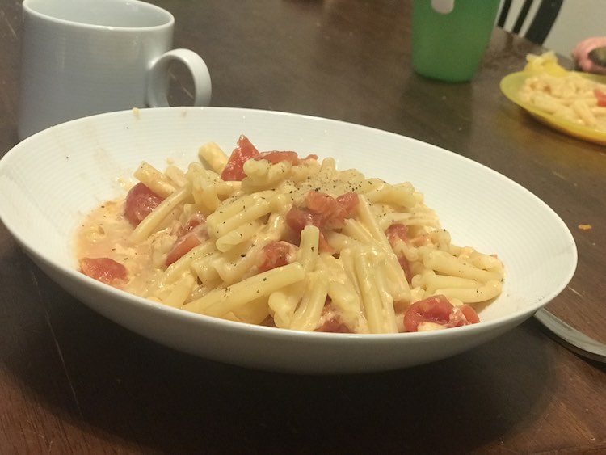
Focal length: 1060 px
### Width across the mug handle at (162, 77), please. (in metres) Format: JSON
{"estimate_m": 0.032}

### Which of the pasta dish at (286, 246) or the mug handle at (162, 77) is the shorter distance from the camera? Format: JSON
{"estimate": "pasta dish"}

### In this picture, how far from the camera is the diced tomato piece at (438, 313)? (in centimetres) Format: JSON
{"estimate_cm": 39.9}

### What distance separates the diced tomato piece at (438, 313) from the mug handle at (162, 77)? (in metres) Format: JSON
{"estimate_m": 0.210}

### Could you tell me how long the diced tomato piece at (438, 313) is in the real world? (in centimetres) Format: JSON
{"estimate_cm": 2.7}

